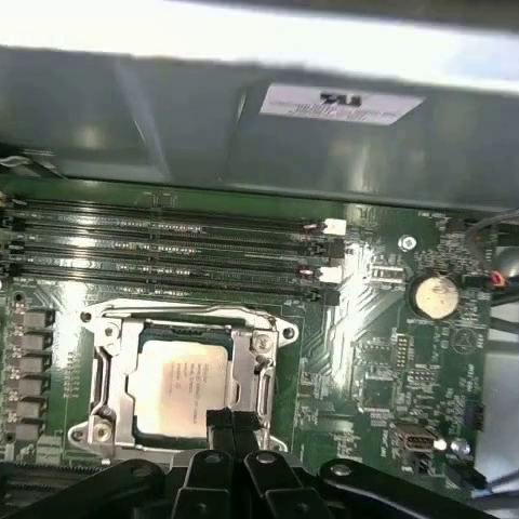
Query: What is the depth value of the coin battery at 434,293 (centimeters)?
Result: I'd say 19.8 centimeters.
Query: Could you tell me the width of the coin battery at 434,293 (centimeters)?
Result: Around 2.3 centimeters, I'd say.
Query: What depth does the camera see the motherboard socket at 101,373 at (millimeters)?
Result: It's 197 millimeters away.
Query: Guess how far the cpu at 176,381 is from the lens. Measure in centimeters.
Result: About 19.5 centimeters.
